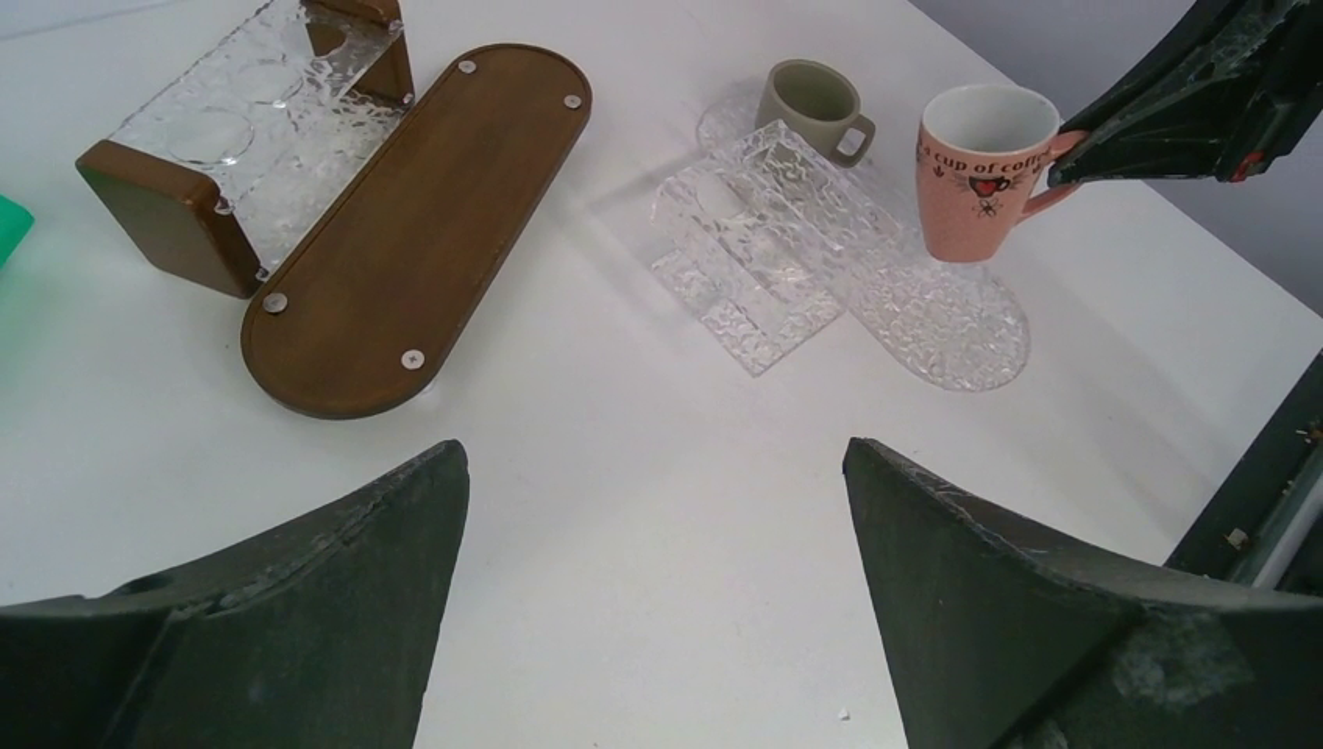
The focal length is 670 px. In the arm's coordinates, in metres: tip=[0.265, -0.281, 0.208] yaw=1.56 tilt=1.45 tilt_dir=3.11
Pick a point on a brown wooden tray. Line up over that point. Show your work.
Brown wooden tray: pixel (361, 311)
Spot straight below the gripper: (587, 635)
Offset right in the image ≈ -0.130 m
Offset up in the image ≈ 0.151 m
Image right, in the arm's axes = (cos(yaw), sin(yaw)) = (cos(1.56), sin(1.56)) = (0.011, 1.000)
Image up, in the arm's axes = (-sin(yaw), cos(yaw)) = (-1.000, 0.011)
Move = offset right × image right + offset up × image up = -0.130 × (0.011, 1.000) + 0.151 × (-1.000, 0.011) = (-0.152, -0.128) m
Target = tip + move = (0.265, -0.281) + (-0.152, -0.128) = (0.113, -0.409) m
Distance to move = √((-0.152)² + (-0.128)²) = 0.199 m
Lined up before moving (within 0.02 m)? 0.199 ≥ 0.02, so no
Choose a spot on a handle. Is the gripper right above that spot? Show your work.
Handle: pixel (1067, 139)
Spot straight below the gripper: (587, 635)
Offset right in the image ≈ 0.234 m
Offset up in the image ≈ 0.236 m
Image right, in the arm's axes = (cos(yaw), sin(yaw)) = (cos(1.56), sin(1.56)) = (0.011, 1.000)
Image up, in the arm's axes = (-sin(yaw), cos(yaw)) = (-1.000, 0.011)
Move = offset right × image right + offset up × image up = 0.234 × (0.011, 1.000) + 0.236 × (-1.000, 0.011) = (-0.233, 0.237) m
Target = tip + move = (0.265, -0.281) + (-0.233, 0.237) = (0.032, -0.044) m
Distance to move = √((-0.233)² + 0.237²) = 0.332 m
Lined up (within 0.02 m)? 0.332 ≥ 0.02, so no
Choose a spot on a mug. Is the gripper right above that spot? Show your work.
Mug: pixel (985, 163)
Spot straight below the gripper: (587, 635)
Offset right in the image ≈ 0.182 m
Offset up in the image ≈ 0.212 m
Image right, in the arm's axes = (cos(yaw), sin(yaw)) = (cos(1.56), sin(1.56)) = (0.011, 1.000)
Image up, in the arm's axes = (-sin(yaw), cos(yaw)) = (-1.000, 0.011)
Move = offset right × image right + offset up × image up = 0.182 × (0.011, 1.000) + 0.212 × (-1.000, 0.011) = (-0.210, 0.184) m
Target = tip + move = (0.265, -0.281) + (-0.210, 0.184) = (0.055, -0.097) m
Distance to move = √((-0.210)² + 0.184²) = 0.279 m
Lined up (within 0.02 m)? 0.279 ≥ 0.02, so no
